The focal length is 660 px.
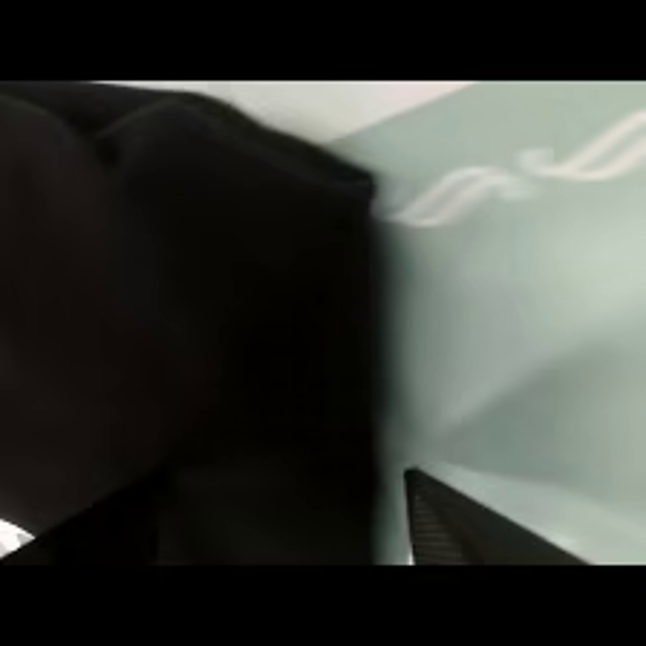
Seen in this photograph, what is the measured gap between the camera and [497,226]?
0.133 meters

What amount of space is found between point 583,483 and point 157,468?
103 millimetres

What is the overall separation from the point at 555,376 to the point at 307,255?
0.059 meters

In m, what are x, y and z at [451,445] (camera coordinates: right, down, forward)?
(0.041, 0.021, 0.158)

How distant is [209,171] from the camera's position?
151 mm

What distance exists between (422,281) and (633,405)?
1.92 inches

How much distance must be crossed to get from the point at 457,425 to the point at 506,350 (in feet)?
0.077

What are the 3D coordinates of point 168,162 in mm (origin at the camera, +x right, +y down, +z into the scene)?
(-26, -46, 153)

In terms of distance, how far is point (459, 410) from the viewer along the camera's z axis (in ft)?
0.503

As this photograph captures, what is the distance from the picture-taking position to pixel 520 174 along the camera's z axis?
0.416 feet

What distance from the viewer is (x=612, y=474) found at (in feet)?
0.448

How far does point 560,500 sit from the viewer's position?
0.146 m

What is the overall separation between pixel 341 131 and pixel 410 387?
0.202 ft

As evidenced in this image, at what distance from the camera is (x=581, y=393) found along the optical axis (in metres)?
0.135

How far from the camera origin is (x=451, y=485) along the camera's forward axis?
16.3cm

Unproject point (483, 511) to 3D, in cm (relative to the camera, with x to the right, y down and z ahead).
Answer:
(4.8, 3.7, 15.8)

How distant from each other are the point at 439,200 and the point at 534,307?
2.9 cm

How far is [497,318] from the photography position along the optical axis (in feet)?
0.458
